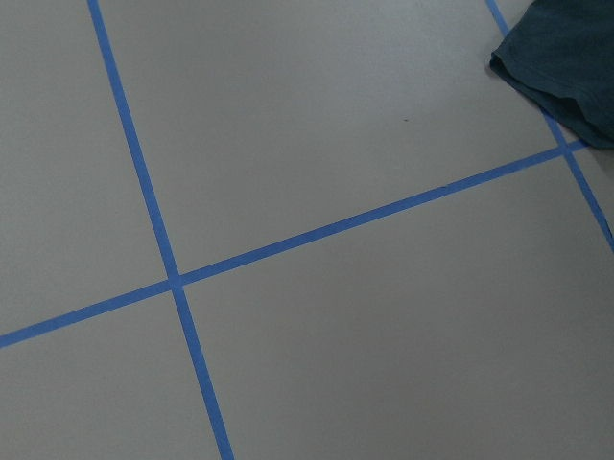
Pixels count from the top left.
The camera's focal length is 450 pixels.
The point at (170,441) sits 0.371 meters from the camera.
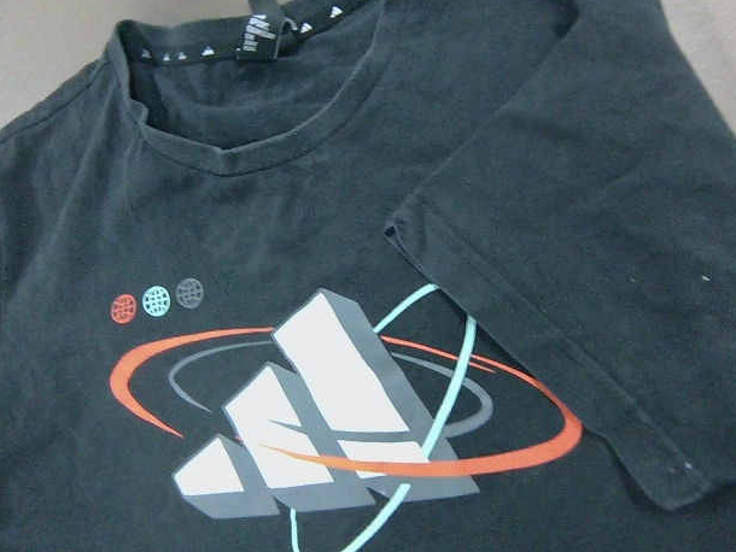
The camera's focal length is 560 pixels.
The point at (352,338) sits 0.295 meters from the camera.
